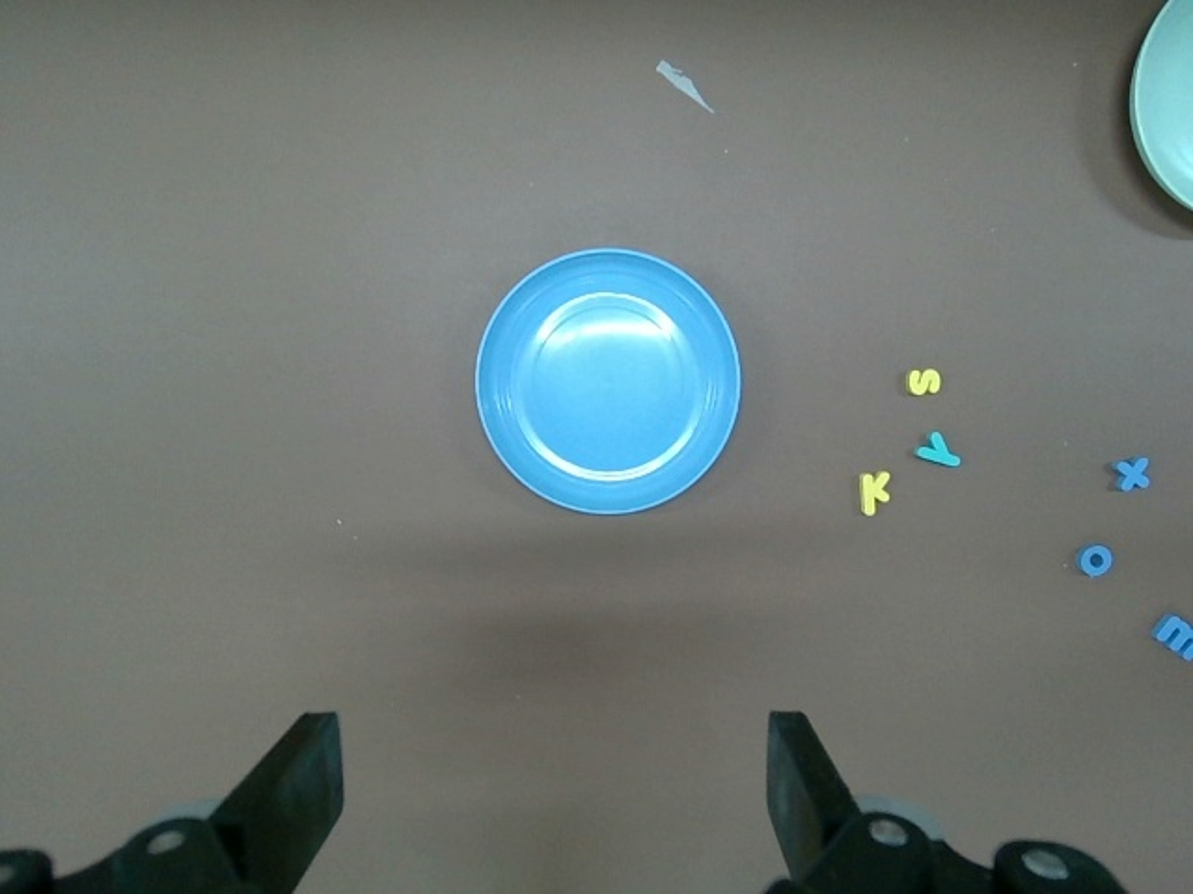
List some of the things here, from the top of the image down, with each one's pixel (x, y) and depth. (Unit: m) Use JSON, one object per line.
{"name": "blue plate", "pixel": [608, 380], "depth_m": 0.557}
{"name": "yellow letter", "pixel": [925, 382], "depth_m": 0.564}
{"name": "blue letter", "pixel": [1132, 472], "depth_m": 0.566}
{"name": "yellow letter", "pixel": [871, 487], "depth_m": 0.573}
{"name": "blue letter", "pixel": [1095, 559], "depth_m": 0.576}

